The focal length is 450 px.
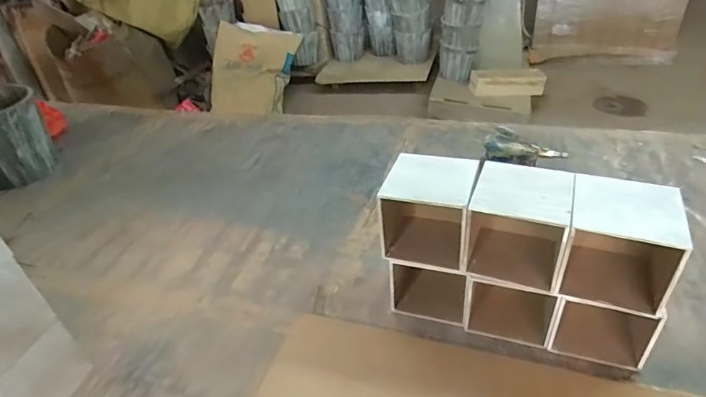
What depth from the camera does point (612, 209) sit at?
0.502 meters

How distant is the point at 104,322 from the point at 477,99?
216.3cm

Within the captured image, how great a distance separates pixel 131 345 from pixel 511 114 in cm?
225.4

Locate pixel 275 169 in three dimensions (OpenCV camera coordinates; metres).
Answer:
(-0.195, -0.073, 1.116)

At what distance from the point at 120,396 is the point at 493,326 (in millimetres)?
550

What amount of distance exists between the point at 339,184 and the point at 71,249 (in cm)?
61.3

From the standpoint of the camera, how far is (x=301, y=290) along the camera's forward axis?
0.753m

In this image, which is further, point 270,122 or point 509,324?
point 270,122

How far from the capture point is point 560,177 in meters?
0.566

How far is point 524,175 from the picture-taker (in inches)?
22.59

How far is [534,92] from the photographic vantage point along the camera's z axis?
2.538 metres

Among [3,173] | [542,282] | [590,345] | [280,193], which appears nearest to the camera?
[542,282]

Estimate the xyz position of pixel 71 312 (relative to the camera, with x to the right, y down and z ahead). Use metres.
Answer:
(-0.517, 0.210, 0.819)

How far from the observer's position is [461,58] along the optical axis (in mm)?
2669

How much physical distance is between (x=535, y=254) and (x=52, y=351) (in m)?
0.672

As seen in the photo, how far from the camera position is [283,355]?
0.623 meters

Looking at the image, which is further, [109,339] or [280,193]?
[280,193]

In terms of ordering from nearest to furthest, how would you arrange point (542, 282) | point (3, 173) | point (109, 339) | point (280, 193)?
point (542, 282) → point (109, 339) → point (280, 193) → point (3, 173)

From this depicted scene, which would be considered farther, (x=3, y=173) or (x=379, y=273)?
(x=3, y=173)

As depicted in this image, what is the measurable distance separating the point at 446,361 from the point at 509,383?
3.30 inches

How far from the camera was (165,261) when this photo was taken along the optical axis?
0.881 metres

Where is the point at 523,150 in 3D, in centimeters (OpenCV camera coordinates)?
(34.2, -9.7, 89.6)

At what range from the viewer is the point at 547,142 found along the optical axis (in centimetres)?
107.0
